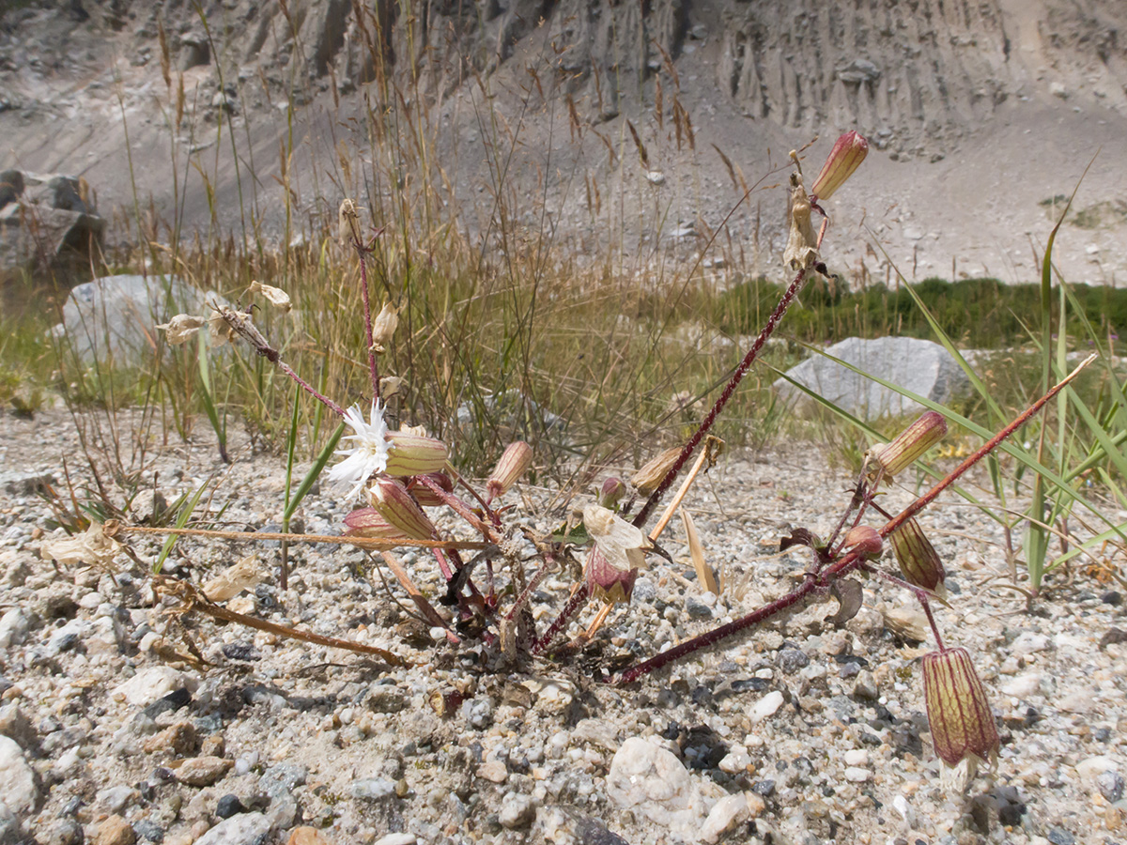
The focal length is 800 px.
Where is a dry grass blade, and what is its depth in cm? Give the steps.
Pixel: (302, 536)
Endpoints: (109, 530), (488, 546)
Size in the image = √((488 − 109)² + (546 − 530)²) = 379 px
Real size ≈ 5.5 cm
Distance from the camera = focal length × real size ÷ size in the image = 800 × 5.5 ÷ 379 = 11.6 cm
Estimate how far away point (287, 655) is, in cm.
14.7
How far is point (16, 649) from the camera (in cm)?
13.7
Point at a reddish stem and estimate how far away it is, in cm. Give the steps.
Pixel: (723, 395)
Endpoints: (638, 526), (816, 265)
Size in the image = √((816 − 638)² + (526 − 265)²) = 316 px
Real size ≈ 4.6 cm
Distance from the camera = focal length × real size ÷ size in the image = 800 × 4.6 ÷ 316 = 11.6 cm
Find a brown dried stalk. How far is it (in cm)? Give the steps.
Pixel: (260, 624)
Endpoints: (154, 581), (407, 665)
Size in the image = √((407 − 154)² + (665 − 581)²) = 267 px
Real size ≈ 4.2 cm
Distance from the camera = focal length × real size ÷ size in the image = 800 × 4.2 ÷ 267 = 12.6 cm
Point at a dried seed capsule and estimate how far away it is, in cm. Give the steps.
Pixel: (958, 708)
Endpoints: (941, 650), (980, 759)
Size in the image = √((980 − 941)² + (759 − 650)²) = 116 px
Real size ≈ 1.6 cm
Distance from the camera = focal length × real size ÷ size in the image = 800 × 1.6 ÷ 116 = 11.0 cm
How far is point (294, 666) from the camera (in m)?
0.14
